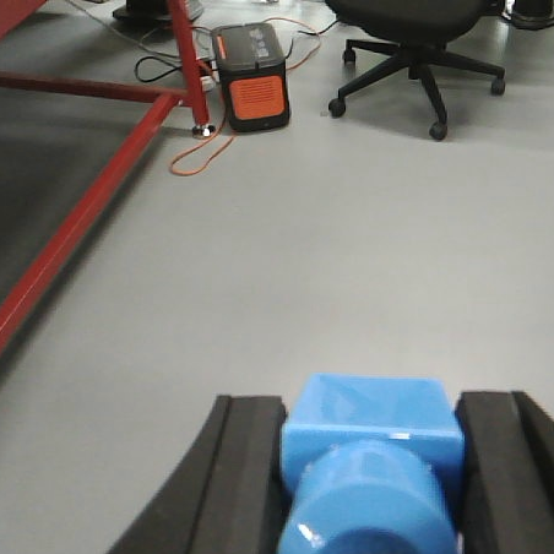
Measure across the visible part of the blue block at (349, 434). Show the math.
Actual span ≈ 3.1 cm
Endpoints: (282, 429), (464, 445)
Apparent span = sqrt((464 - 282)^2 + (445 - 429)^2) = 183 px
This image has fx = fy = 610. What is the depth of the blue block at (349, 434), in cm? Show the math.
Depth = focal length * actual span / apparent span = 610 * 3.1 / 183 = 10.3 cm
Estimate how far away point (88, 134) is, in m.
2.069
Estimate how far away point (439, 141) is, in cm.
206.1
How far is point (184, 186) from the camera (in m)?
1.882
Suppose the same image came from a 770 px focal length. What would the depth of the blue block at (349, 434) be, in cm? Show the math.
Depth = focal length * actual span / apparent span = 770 * 3.1 / 183 = 13.0 cm
